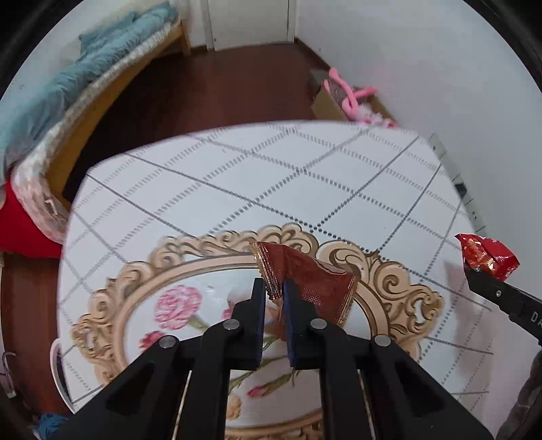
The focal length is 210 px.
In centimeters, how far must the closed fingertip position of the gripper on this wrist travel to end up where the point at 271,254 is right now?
3.7

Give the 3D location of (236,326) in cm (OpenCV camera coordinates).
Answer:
(-1.5, 3.9, 7.7)

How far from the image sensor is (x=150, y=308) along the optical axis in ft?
0.553

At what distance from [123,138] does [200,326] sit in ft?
4.134

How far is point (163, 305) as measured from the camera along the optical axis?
0.170m

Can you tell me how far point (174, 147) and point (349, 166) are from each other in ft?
0.772

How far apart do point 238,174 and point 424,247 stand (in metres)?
0.235

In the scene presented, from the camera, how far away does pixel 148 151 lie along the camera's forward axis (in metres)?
0.251

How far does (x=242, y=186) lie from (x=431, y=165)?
0.965 ft

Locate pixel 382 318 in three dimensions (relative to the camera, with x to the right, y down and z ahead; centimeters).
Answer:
(10.5, 8.5, 16.6)

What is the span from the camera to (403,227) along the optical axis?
0.205m

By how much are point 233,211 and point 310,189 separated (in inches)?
3.42

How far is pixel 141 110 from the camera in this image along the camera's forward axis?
1.016 m

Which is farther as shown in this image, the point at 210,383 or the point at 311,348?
the point at 311,348

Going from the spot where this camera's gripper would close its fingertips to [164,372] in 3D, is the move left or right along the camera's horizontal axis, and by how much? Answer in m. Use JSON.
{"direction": "left", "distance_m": 0.035}

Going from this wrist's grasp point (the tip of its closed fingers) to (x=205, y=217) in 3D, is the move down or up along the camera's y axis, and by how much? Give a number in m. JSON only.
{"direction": "up", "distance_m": 0.048}

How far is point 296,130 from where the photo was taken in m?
0.263

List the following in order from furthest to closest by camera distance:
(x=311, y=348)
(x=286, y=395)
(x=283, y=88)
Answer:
(x=283, y=88) > (x=286, y=395) > (x=311, y=348)

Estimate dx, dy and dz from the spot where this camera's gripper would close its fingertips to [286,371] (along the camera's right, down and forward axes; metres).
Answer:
(0.011, 0.086, 0.017)

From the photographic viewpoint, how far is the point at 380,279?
0.182m

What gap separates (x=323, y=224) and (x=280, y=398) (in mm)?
174

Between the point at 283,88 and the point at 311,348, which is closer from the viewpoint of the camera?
the point at 311,348

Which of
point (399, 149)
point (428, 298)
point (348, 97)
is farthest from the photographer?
point (348, 97)

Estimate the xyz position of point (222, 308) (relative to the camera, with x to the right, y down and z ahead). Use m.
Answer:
(-0.044, 0.069, 0.172)

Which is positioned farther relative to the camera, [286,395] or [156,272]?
[156,272]

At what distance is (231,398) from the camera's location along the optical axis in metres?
0.136

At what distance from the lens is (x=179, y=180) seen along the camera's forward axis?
228 mm
